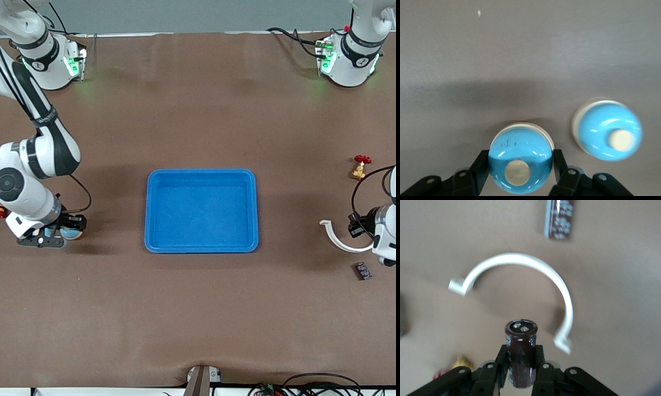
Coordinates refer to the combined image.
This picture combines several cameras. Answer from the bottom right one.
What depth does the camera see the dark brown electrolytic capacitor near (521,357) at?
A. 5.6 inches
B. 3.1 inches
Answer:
A
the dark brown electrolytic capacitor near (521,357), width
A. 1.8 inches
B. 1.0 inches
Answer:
B
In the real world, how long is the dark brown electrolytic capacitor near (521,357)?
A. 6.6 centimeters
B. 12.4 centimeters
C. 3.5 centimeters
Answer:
A
